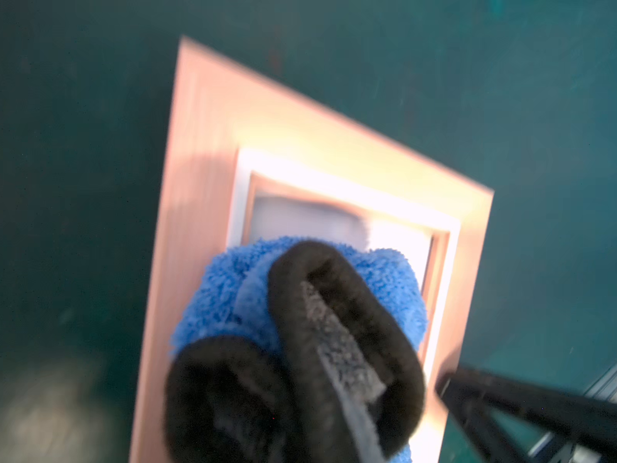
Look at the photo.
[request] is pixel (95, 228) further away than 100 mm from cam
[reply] No.
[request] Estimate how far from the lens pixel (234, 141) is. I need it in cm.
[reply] 7.8 cm.
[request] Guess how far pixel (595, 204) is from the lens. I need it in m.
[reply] 0.233 m.
